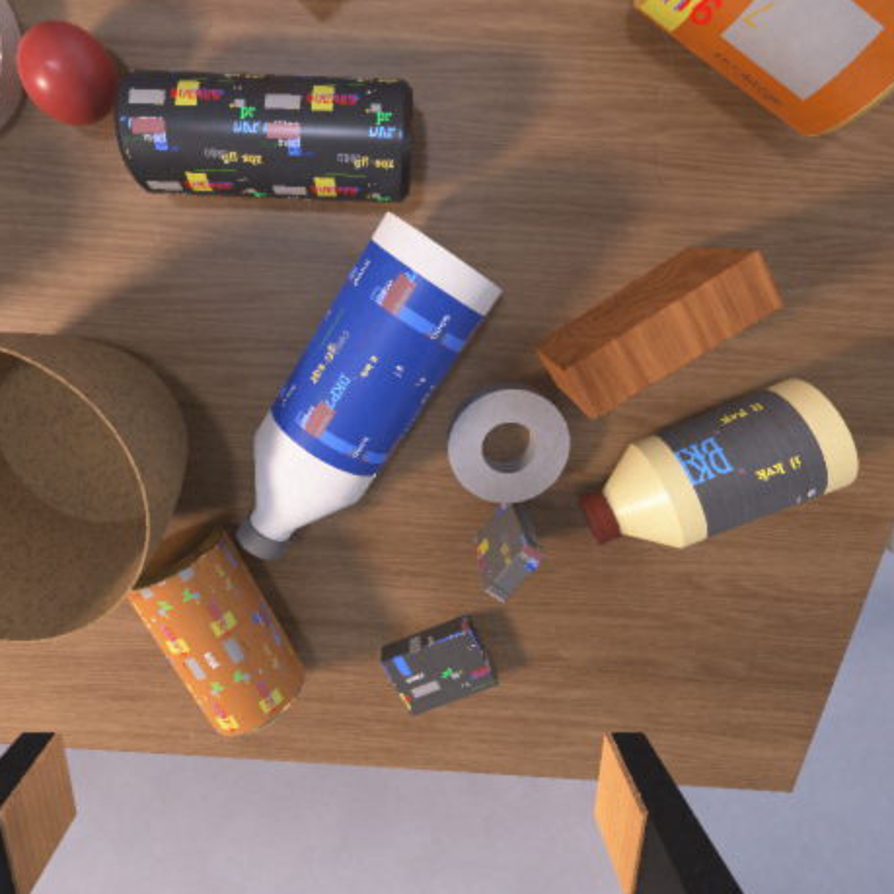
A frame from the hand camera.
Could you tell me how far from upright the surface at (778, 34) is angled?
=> around 40°
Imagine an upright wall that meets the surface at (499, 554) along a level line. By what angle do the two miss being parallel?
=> around 0°
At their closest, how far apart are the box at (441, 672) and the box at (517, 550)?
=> around 5.2 centimeters
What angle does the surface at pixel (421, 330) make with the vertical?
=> around 76°
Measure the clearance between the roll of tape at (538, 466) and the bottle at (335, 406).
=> around 2.6 centimeters
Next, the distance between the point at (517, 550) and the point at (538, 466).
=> around 5.5 centimeters
